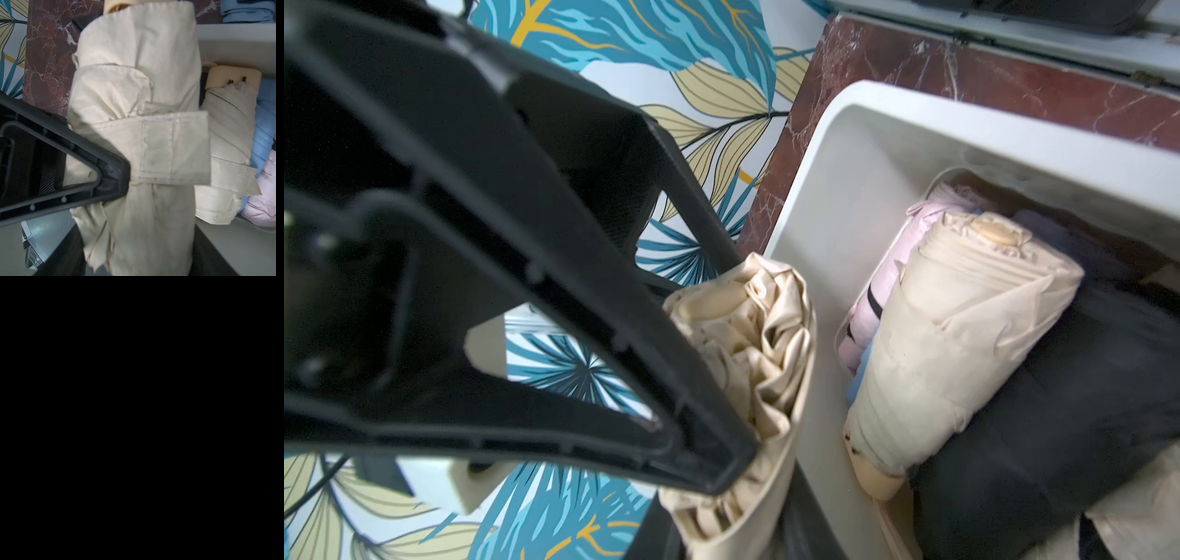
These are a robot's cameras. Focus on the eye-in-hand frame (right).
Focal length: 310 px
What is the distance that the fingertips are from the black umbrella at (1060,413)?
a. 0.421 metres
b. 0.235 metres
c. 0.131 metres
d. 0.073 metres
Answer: c
